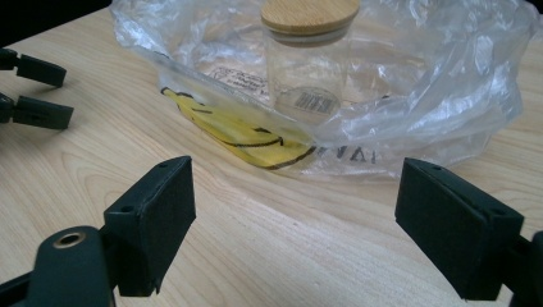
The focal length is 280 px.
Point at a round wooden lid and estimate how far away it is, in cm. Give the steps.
Pixel: (310, 13)
Endpoints: (261, 17), (351, 17)
Span in pixels = 351 − 261 = 90 px
Actual span ≈ 5.7 cm
Distance = focal length × actual span ÷ span in pixels = 280 × 5.7 ÷ 90 = 17.7 cm
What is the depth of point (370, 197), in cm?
18.5
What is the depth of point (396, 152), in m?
0.187
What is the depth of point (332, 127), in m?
0.161
